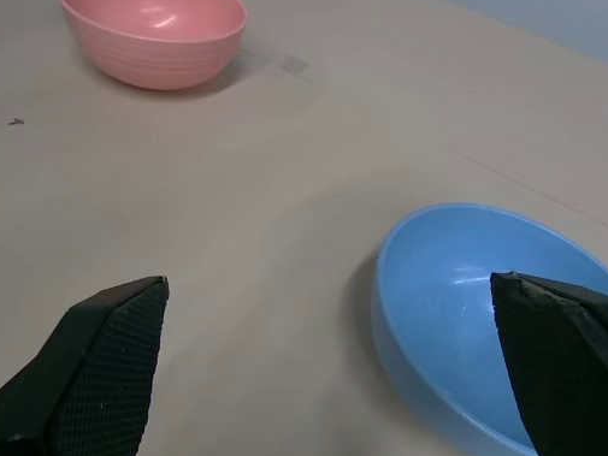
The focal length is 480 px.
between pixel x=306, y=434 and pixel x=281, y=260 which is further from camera pixel x=281, y=260
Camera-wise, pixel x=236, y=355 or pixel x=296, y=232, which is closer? pixel x=236, y=355
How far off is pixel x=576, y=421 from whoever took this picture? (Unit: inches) 2.8 inches
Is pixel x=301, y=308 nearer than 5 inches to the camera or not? no
